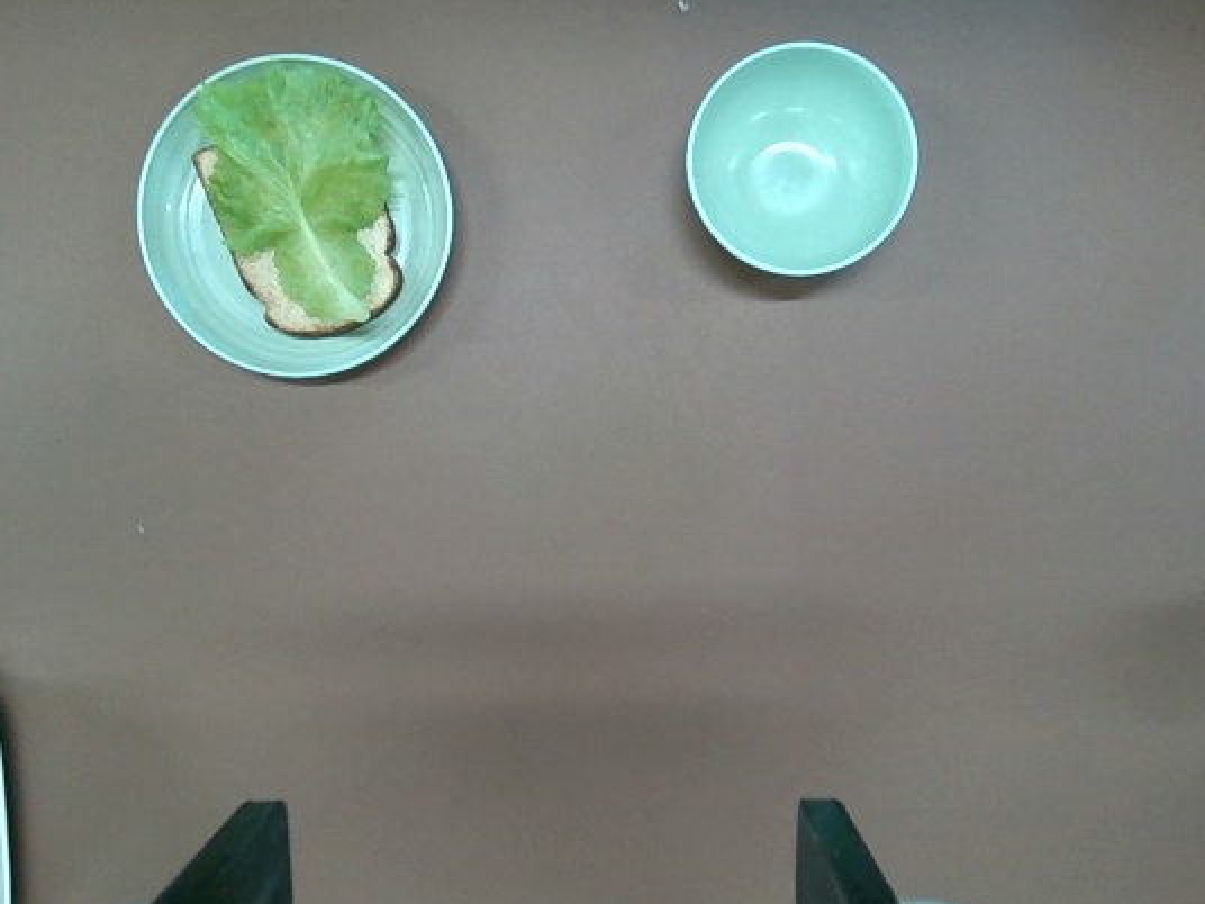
Prompt: distance from camera to the green bowl? Roughly is fine.
Response: Relative to the camera, the green bowl sits at a depth of 0.55 meters.

Prompt: Grasp planning: width of the green bowl? Roughly is fine.
Response: The width across the green bowl works out to 0.13 meters.

Prompt: what depth is the green plate at
Roughly is fine.
Response: From the lens, the green plate is about 0.55 meters away.

